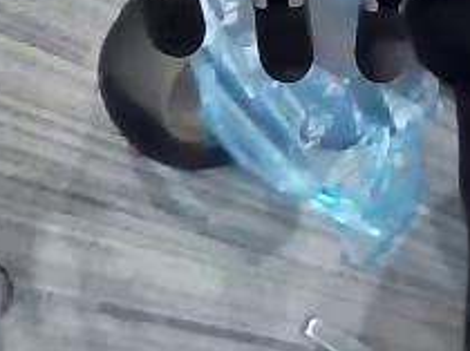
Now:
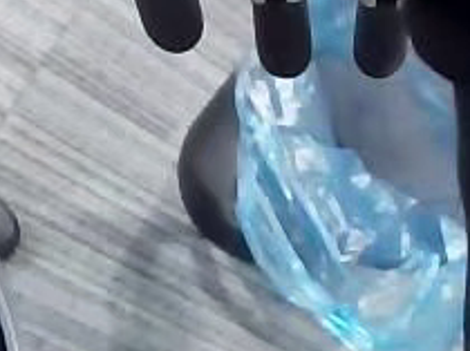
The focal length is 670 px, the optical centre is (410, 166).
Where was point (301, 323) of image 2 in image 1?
[253, 219]
